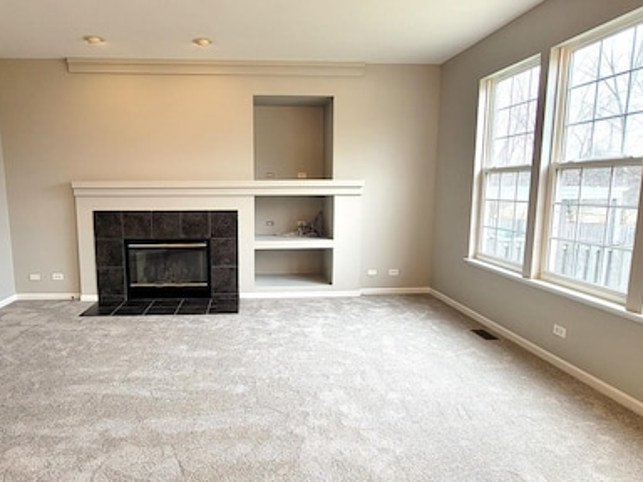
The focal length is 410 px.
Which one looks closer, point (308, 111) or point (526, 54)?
point (526, 54)

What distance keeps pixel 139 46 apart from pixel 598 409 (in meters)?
4.70

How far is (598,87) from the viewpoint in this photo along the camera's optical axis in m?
3.08

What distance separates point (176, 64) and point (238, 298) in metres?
2.77

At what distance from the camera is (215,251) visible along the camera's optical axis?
4.66 metres

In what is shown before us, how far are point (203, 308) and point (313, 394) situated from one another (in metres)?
2.11

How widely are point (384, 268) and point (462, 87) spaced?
86.9 inches

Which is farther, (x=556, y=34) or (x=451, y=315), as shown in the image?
(x=451, y=315)

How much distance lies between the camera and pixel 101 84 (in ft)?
14.0

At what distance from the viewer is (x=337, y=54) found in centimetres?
445

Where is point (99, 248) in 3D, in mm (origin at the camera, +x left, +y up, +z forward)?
(2589, -87, 4411)

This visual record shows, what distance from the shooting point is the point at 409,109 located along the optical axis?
499cm

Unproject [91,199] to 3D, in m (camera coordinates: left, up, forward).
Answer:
(2.63, 0.47, 4.31)

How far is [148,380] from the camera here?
266cm

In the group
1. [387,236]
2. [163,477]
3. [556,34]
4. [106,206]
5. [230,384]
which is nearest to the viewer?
[163,477]

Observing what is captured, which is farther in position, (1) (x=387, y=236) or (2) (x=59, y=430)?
(1) (x=387, y=236)

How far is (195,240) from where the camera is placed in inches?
181

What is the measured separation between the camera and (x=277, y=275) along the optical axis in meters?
5.40

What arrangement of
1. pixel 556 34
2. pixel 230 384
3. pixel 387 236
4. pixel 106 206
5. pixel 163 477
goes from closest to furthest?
pixel 163 477 < pixel 230 384 < pixel 556 34 < pixel 106 206 < pixel 387 236

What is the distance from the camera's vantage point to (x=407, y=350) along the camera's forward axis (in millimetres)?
3405

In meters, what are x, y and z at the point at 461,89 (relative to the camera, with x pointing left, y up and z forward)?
(-1.46, 1.63, 4.60)

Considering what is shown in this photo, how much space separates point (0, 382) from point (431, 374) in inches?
117

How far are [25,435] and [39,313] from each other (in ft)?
7.86
